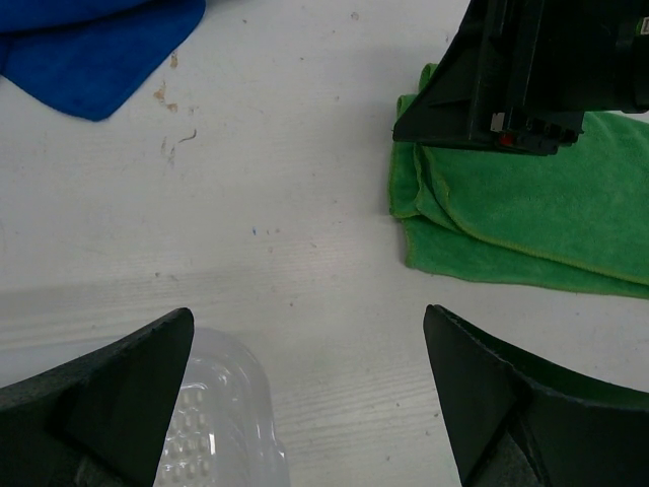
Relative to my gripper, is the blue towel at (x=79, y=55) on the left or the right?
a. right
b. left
b.
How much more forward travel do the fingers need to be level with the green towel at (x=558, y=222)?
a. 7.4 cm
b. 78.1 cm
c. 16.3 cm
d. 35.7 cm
c.
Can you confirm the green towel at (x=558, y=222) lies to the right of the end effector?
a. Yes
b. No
a.
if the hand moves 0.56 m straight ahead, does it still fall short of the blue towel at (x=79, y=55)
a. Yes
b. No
b.
